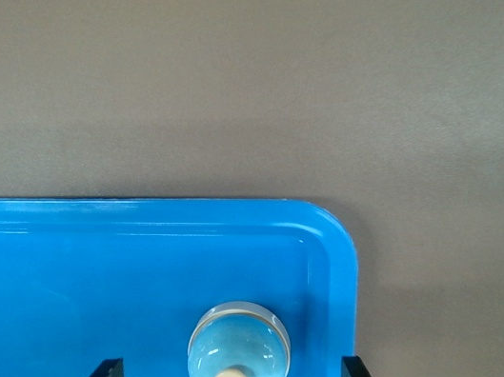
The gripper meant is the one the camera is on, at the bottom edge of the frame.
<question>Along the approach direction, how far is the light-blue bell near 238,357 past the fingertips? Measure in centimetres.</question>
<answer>3.6 centimetres</answer>
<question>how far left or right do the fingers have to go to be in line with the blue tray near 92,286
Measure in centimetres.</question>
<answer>left by 9.6 centimetres</answer>
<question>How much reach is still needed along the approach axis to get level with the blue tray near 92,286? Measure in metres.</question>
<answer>0.081 metres</answer>
